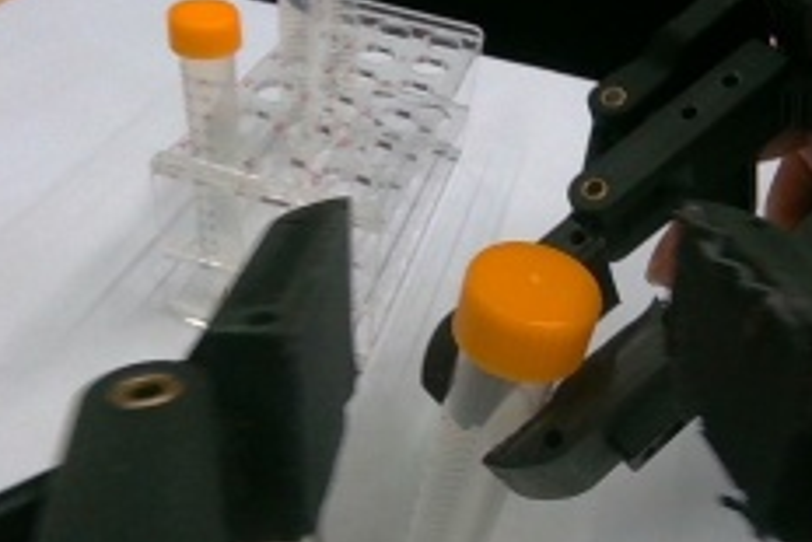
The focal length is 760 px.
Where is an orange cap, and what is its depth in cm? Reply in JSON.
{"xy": [530, 309], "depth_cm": 11.2}
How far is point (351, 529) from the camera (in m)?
0.235
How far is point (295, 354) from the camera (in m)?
0.075
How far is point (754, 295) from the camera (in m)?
0.080
